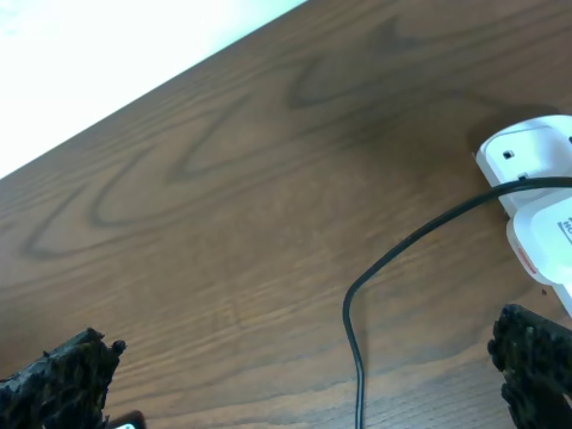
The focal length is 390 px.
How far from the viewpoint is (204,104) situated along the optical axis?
1.268 feet

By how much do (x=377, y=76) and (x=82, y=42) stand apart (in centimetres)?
25.9

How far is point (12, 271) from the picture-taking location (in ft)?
1.380

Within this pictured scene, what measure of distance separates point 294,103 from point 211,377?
0.822ft

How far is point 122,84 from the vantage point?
1.289 ft

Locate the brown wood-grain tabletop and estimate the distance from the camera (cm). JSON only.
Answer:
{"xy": [206, 179], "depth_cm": 36.7}

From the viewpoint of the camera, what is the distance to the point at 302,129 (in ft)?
1.138

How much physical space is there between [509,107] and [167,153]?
12.05 inches

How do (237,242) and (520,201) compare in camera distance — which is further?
(237,242)

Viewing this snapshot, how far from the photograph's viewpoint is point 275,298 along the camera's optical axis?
32.1 cm

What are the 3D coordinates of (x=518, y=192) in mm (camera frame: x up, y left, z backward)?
(15, -155, -255)

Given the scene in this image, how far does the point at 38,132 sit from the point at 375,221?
36.5cm

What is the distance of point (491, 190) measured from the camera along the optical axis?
267 millimetres

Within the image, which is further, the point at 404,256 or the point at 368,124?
the point at 368,124

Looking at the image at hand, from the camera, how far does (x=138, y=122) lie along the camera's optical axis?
1.341 feet

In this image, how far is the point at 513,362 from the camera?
80mm

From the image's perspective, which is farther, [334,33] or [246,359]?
[334,33]

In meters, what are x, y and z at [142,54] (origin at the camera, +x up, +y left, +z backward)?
(0.153, 0.137, -0.368)

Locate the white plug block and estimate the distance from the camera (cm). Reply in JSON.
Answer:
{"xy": [570, 227], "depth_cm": 21.4}
